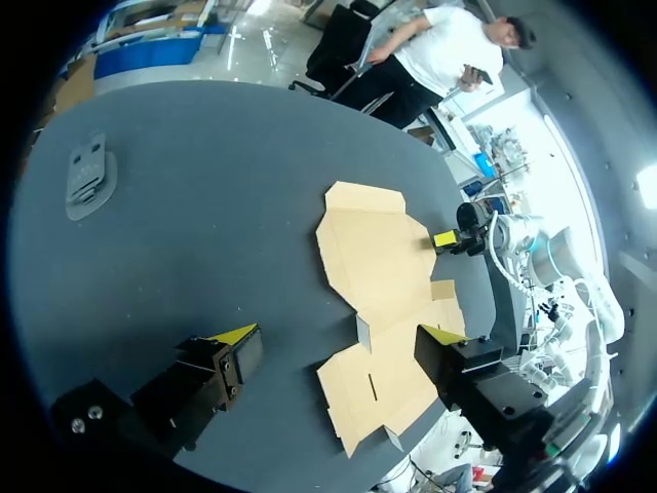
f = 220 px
Q: Looking at this photo, would you say the spot at 198,151 is nearer to the camera than the box at 375,258? Write 1 for yes and 0 for no.
A: 1
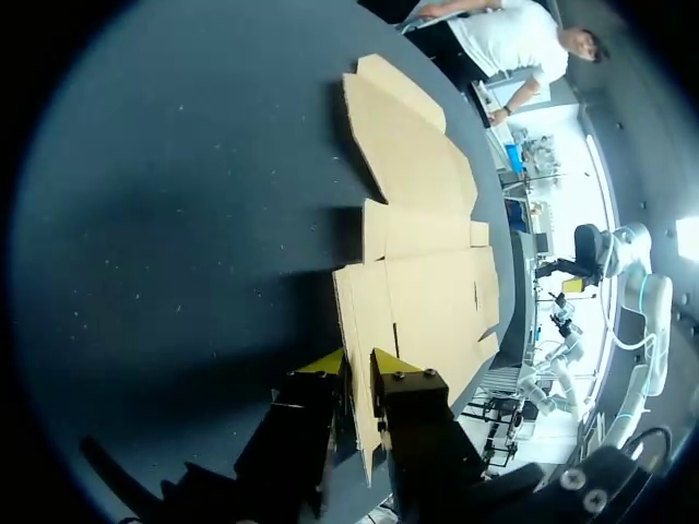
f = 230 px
Q: Looking at this photo, would you say the box at 426,274 is nearer to the camera than the spot at 347,236? Write 1 for yes and 0 for no.
A: 0
